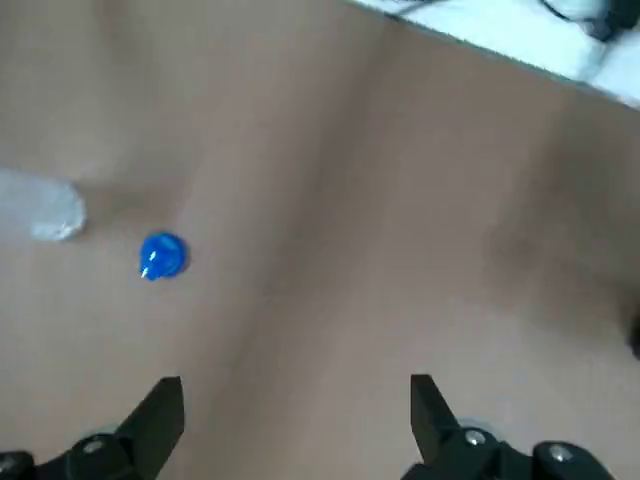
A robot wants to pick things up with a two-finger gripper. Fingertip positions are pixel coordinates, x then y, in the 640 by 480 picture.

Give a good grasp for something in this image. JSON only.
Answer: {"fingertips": [[160, 284], [163, 229]]}

